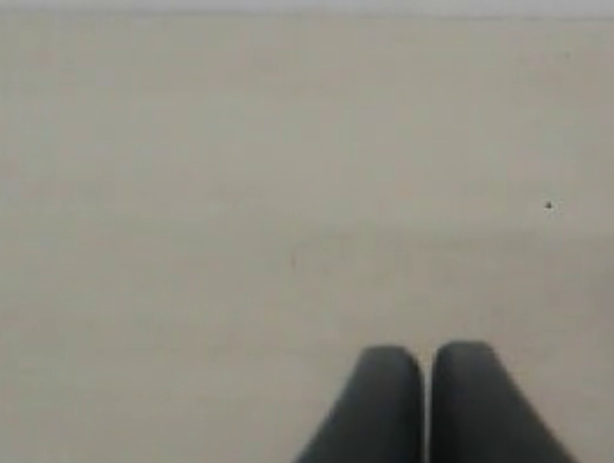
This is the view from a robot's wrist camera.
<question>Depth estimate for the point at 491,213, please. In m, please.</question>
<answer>That's 0.40 metres.</answer>
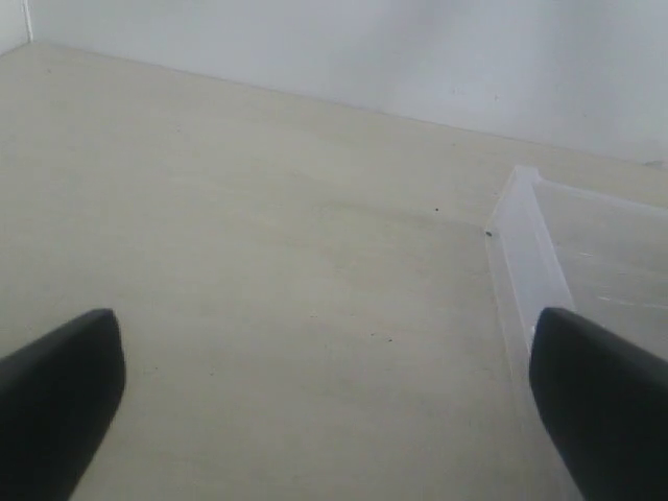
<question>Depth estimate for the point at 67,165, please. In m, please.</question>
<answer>That's 0.45 metres.</answer>
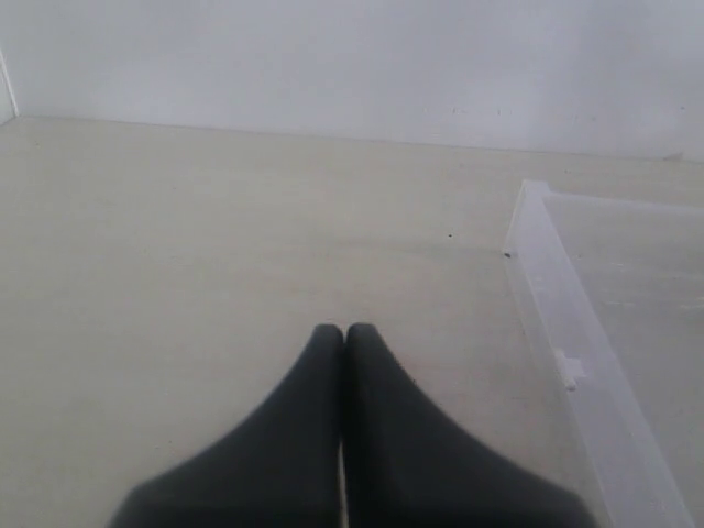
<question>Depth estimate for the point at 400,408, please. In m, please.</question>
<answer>That's 0.08 metres.</answer>
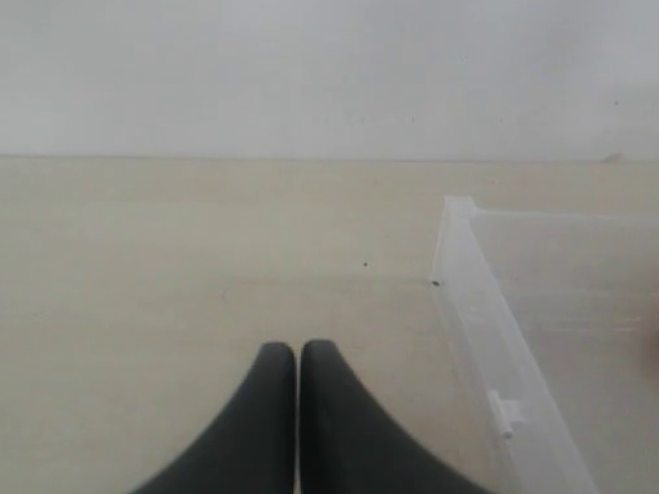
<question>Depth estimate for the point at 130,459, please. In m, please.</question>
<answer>That's 0.25 metres.</answer>
